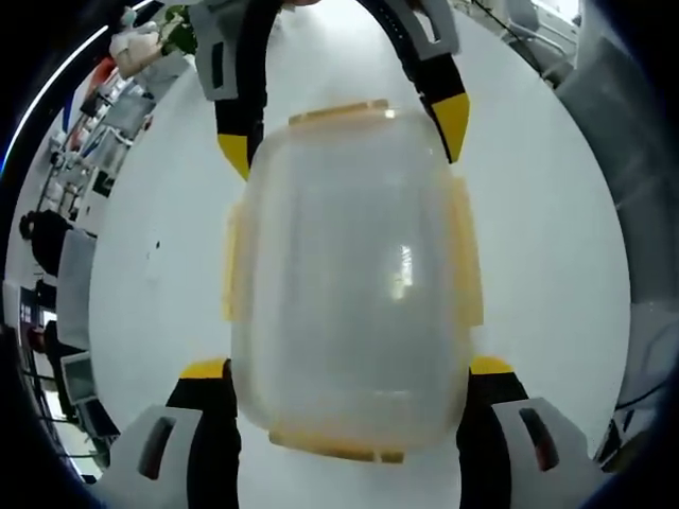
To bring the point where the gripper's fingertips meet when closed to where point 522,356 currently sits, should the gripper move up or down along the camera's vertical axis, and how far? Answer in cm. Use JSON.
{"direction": "down", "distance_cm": 2.4}

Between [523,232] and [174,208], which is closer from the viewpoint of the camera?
[523,232]

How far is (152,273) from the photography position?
0.766 ft

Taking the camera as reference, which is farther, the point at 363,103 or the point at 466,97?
the point at 363,103

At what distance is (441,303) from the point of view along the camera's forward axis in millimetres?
146

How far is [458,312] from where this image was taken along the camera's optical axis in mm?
142

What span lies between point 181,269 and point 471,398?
28.6 centimetres

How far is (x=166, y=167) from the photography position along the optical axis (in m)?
0.295

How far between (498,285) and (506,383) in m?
0.087

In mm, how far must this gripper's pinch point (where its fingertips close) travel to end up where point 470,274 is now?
101

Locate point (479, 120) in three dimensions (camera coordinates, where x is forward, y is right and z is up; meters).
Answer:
(0.165, 0.134, 0.135)

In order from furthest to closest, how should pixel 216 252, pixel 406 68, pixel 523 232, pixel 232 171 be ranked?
pixel 232 171 → pixel 216 252 → pixel 523 232 → pixel 406 68

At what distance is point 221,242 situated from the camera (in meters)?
0.203

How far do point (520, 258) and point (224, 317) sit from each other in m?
0.256

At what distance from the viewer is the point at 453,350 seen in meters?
0.136

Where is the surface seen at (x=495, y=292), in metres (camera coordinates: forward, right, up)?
(0.133, 0.107, -0.026)

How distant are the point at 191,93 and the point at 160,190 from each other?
371mm

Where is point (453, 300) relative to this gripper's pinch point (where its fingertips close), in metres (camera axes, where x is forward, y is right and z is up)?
(0.020, 0.079, 0.019)

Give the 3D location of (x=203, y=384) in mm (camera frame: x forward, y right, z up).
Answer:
(67, -57, -52)

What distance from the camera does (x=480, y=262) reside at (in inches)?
5.55

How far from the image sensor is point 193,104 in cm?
34.8

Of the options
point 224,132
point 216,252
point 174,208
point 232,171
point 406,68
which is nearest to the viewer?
point 406,68

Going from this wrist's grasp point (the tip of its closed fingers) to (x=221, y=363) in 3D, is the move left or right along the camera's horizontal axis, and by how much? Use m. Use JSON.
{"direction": "left", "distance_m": 0.055}

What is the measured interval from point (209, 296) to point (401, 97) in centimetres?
28.8

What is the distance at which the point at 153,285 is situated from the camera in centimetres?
22.7

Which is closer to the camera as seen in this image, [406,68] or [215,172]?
[406,68]

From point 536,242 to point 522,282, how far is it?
36mm
